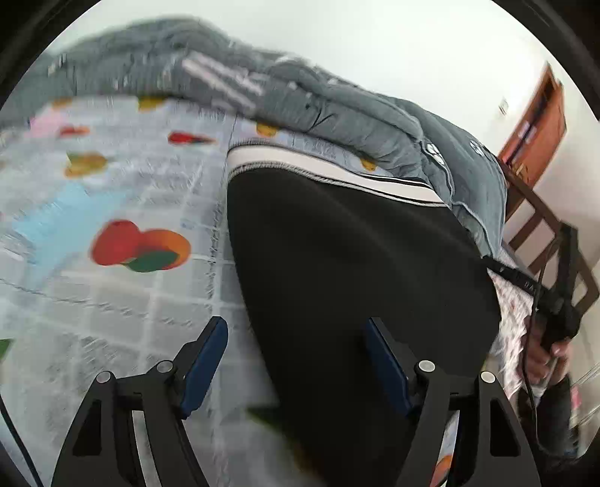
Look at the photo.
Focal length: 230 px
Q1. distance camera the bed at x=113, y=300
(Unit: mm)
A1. The camera is 100 mm from the bed at x=113, y=300.

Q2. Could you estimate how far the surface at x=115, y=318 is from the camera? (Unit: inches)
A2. It's roughly 3.7 in from the lens.

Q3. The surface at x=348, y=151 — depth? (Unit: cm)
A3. 47.7 cm or so.

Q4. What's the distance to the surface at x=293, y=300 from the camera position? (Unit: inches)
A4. Somewhere near 4.6 in.

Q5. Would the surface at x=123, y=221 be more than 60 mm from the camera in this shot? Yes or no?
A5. yes

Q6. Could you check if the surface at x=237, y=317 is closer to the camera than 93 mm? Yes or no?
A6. no

